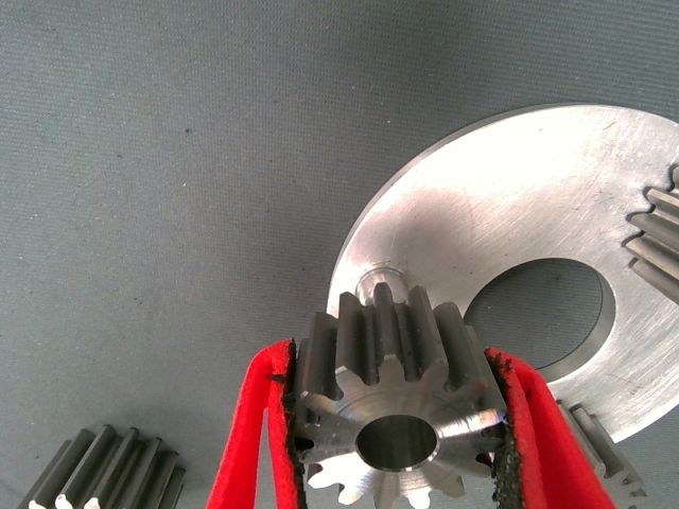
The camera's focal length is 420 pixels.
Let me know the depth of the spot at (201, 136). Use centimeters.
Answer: 11.1 cm.
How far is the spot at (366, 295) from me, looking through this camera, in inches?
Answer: 4.7 in.
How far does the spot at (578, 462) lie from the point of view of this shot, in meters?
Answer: 0.065 m.
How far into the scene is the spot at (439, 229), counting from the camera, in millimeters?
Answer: 119 mm.
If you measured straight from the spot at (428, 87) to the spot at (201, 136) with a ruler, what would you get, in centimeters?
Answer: 6.2 cm.
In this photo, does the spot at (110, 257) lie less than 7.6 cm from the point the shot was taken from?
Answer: No.
